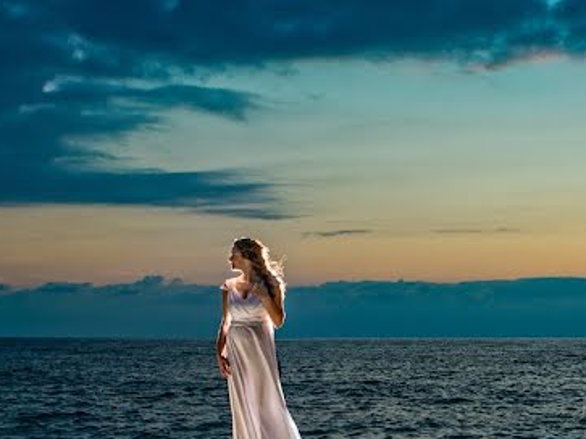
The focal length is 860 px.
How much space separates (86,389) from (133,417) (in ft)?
65.5

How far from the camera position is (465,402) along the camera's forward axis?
130 feet

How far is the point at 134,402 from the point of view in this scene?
42.4 metres

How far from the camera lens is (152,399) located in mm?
44663

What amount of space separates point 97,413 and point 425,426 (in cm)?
1450

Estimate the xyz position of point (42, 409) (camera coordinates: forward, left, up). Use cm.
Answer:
(3859, 1037, -813)

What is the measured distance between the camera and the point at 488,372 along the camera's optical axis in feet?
246

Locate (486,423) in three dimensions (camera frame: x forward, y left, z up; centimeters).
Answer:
(2986, -688, -734)

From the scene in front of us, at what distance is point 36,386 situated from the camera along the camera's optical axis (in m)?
57.2

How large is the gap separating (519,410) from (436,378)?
27.3m

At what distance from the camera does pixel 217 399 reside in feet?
144

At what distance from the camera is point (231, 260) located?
40.6 ft

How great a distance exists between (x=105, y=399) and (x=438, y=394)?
55.2 feet

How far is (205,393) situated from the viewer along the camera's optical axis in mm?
49943

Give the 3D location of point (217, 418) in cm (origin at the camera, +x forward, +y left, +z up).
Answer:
(3336, 281, -762)

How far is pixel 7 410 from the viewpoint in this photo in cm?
3784

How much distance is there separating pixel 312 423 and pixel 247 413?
62.3 ft

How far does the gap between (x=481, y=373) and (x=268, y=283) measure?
62711mm
